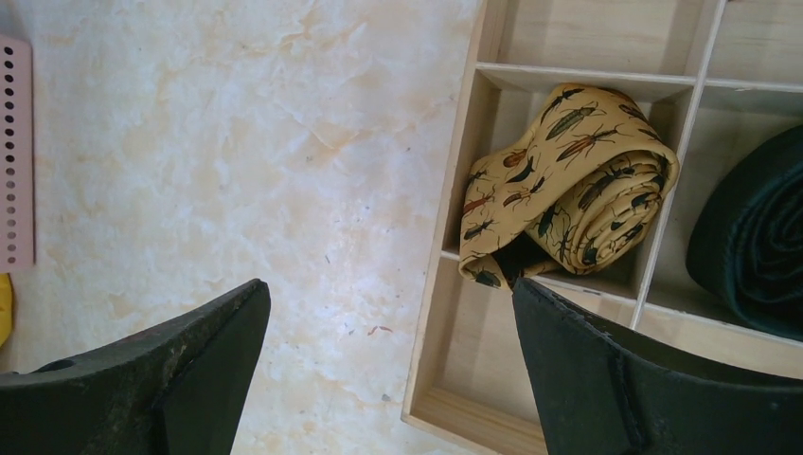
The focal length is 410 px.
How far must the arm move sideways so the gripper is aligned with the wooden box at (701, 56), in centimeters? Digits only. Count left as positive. -14.7
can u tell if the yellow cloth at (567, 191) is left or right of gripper right
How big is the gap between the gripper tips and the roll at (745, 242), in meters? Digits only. 0.161
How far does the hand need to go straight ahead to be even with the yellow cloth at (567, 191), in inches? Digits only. 2.5
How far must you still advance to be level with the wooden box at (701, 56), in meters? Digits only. 0.106
